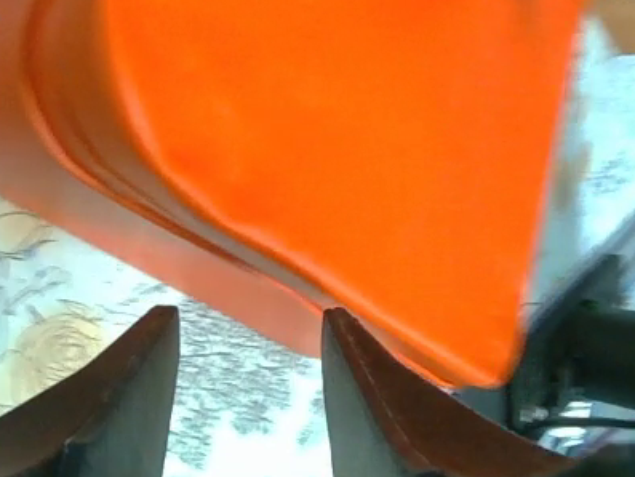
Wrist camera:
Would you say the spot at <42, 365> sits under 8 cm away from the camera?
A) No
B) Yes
A
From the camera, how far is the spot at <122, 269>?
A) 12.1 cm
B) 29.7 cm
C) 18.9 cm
C
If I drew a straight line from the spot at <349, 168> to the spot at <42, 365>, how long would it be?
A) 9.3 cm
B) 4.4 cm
A
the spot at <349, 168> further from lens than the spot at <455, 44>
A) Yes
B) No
B
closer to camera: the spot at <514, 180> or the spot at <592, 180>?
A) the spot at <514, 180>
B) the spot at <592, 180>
A
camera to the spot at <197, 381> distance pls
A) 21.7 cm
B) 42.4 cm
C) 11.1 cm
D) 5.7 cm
A
